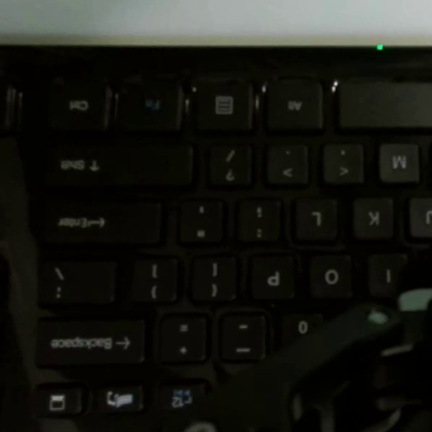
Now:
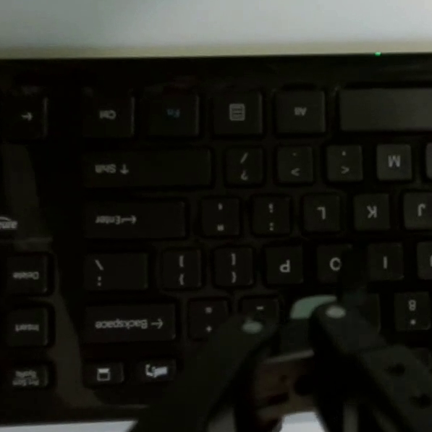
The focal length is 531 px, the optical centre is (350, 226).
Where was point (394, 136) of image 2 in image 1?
[399, 135]
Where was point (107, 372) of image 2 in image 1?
[61, 400]
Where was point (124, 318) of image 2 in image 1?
[84, 336]
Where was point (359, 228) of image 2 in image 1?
[359, 236]
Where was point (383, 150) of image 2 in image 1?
[387, 150]
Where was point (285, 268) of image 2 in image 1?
[274, 280]
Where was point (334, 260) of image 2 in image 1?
[330, 273]
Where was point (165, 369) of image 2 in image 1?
[130, 397]
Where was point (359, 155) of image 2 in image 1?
[360, 156]
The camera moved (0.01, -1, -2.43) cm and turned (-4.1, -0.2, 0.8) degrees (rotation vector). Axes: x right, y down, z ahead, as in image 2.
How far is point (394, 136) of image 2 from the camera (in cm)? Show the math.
Match in image 1: (399, 135)
Lens distortion: small
With the camera's turn undone = (399, 135) rotated by (4.1, 0.2, -0.8) degrees = (400, 95)
Disparity in y = 95 - 136 = -41 px
Pixels from centre = 95 - 226 = -131 px
Depth = (focal length * move down - pixels from centre * move ahead) / disparity = (531 * (-1) - (-131) * (-2.43)) / (-41) = (-531 - 318.33) / (-41) = -849.33 / (-41) = 20.7 cm
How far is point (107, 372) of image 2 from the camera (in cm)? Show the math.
Match in image 1: (61, 400)
Lens distortion: small
With the camera's turn undone = (61, 400) rotated by (4.1, 0.2, -0.8) degrees = (71, 362)
Disparity in x = 71 - 107 = -36 px
Pixels from centre = 71 - 350 = -279 px
Depth = (focal length * move right - pixels from centre * move ahead) / disparity = (531 * 0.01 - (-279) * (-2.43)) / (-36) = (5.31 - 677.97) / (-36) = -672.66 / (-36) = 18.7 cm
